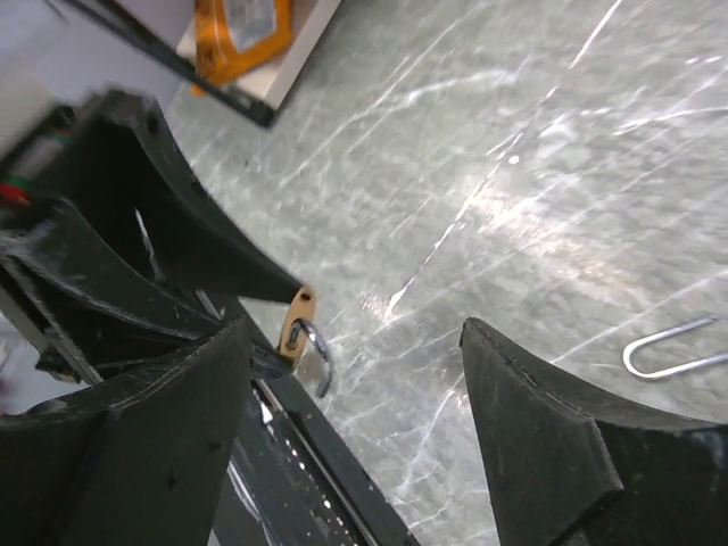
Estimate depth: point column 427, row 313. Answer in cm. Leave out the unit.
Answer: 34.4
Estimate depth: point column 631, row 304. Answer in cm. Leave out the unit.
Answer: 26.9
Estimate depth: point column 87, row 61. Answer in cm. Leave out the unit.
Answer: 59.1
